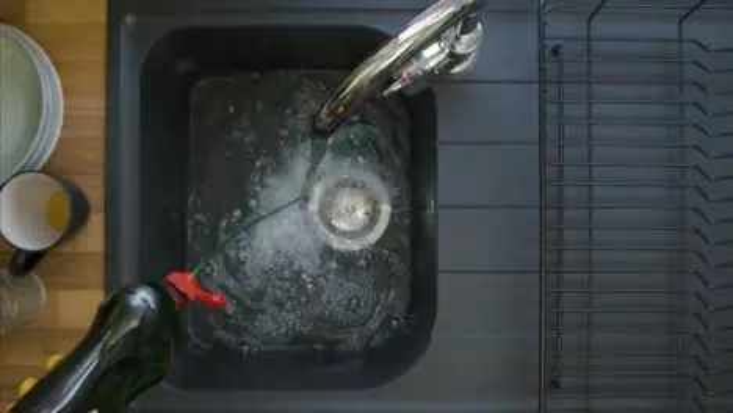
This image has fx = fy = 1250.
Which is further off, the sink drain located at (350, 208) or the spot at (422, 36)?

Between the sink drain located at (350, 208) and the spot at (422, 36), the object deeper in the scene is the sink drain located at (350, 208).

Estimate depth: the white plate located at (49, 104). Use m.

The estimated depth of the white plate located at (49, 104) from the camera is 1.41 meters.

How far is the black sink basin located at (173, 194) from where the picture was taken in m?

Along the camera's viewing axis, the black sink basin located at (173, 194) is 1.52 meters out.

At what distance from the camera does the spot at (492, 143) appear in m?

The spot at (492, 143) sits 1.45 meters from the camera.

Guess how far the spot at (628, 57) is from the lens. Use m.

The distance from the camera to the spot at (628, 57) is 1.45 meters.

